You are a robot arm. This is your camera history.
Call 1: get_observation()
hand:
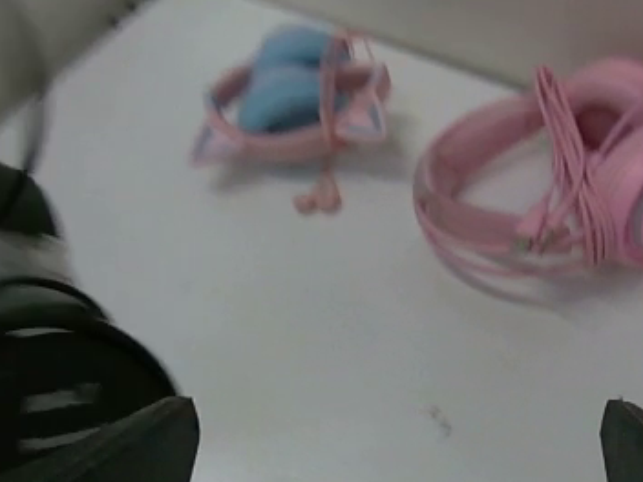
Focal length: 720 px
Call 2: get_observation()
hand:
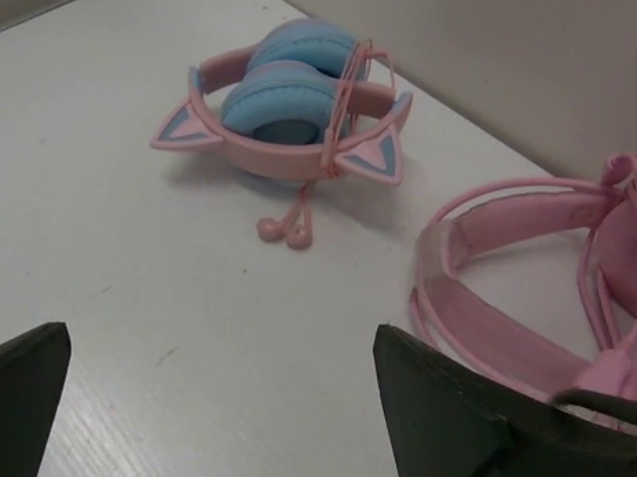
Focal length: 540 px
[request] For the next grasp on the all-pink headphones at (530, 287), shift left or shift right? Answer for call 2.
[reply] right
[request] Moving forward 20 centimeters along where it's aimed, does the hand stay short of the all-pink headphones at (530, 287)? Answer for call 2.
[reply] no
